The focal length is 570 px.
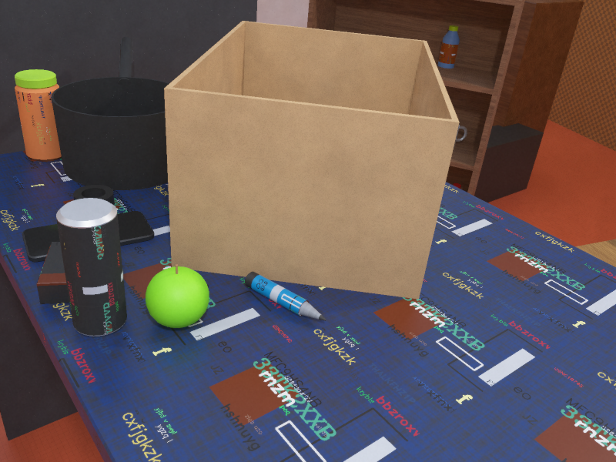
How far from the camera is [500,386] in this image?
1.837 ft

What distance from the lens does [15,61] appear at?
1052 millimetres

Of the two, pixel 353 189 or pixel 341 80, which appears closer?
pixel 353 189

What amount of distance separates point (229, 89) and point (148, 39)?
0.436 metres

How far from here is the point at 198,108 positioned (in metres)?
0.585

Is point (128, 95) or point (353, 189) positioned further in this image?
point (128, 95)

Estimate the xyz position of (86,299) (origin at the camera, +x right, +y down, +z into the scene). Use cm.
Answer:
(-21.2, 6.6, 54.4)

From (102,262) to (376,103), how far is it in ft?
1.920

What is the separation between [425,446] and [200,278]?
0.888 feet

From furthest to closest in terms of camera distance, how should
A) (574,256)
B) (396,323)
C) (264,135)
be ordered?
(574,256) > (396,323) > (264,135)

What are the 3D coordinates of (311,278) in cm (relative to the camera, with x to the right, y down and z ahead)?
(0.4, 5.6, 67.6)

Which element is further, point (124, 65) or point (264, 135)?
point (124, 65)

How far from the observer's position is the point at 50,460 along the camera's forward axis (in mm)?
1390

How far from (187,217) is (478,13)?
1571mm

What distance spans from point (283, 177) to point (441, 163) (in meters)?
0.167

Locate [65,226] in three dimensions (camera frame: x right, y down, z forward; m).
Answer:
(-0.217, -0.004, 0.506)

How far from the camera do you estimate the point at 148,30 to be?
3.867 ft

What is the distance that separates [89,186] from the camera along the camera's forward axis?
2.656ft

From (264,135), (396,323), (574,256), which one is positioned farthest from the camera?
(574,256)

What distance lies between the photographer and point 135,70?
3.940 feet

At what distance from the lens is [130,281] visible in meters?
0.657

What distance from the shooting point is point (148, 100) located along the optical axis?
0.974 metres

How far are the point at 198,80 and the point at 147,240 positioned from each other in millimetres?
214
